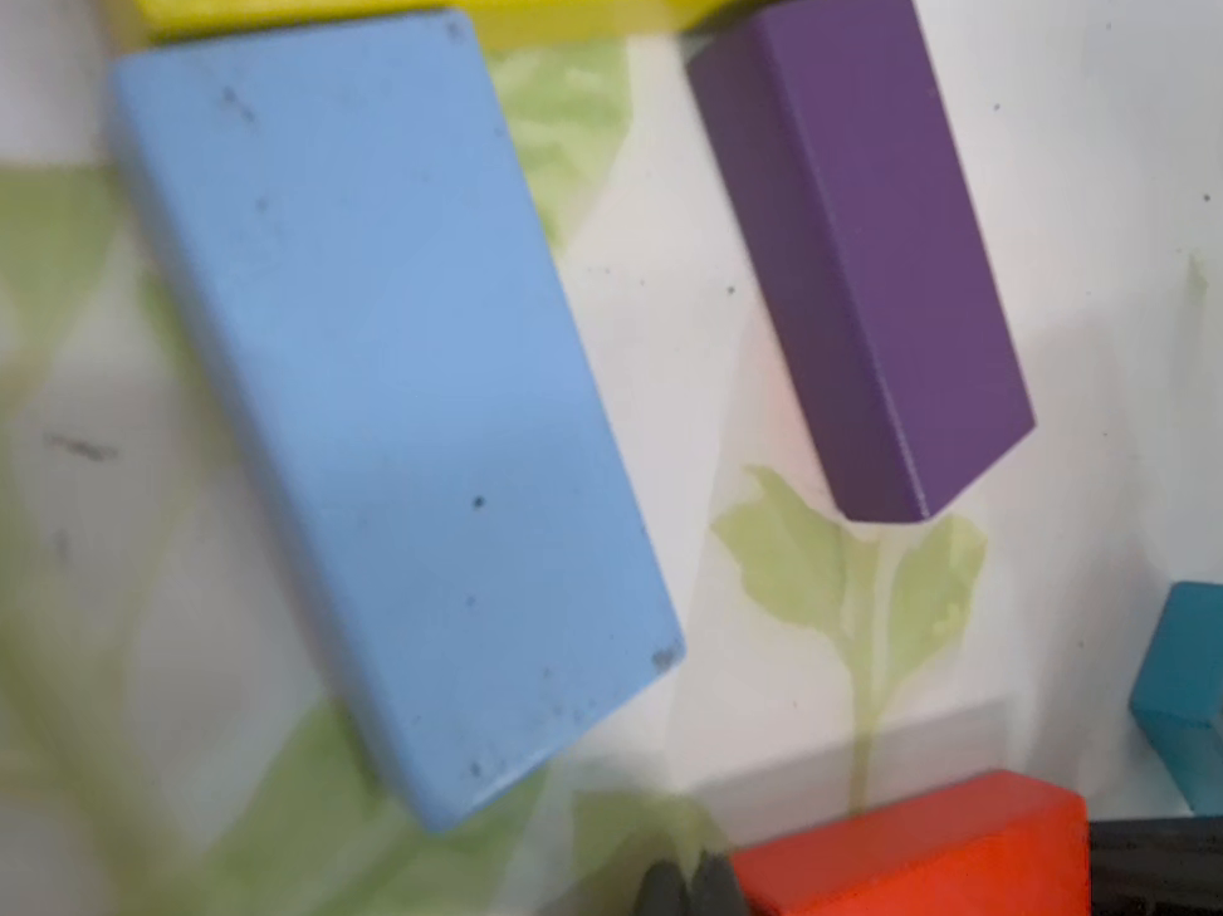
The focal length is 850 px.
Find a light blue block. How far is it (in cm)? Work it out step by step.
Location: (326, 179)
Opposite edges: (246, 456), (579, 340)
Size in the image = √((579 - 246)² + (456 - 340)²) = 353 px
True size ≈ 2.9 cm
Depth = focal length · true size / size in the image = 850 · 2.9 / 353 = 7.0 cm
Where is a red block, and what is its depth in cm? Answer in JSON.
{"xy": [920, 911], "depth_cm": 10.5}
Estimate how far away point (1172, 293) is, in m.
0.178
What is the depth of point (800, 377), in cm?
11.3
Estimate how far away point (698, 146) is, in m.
0.107
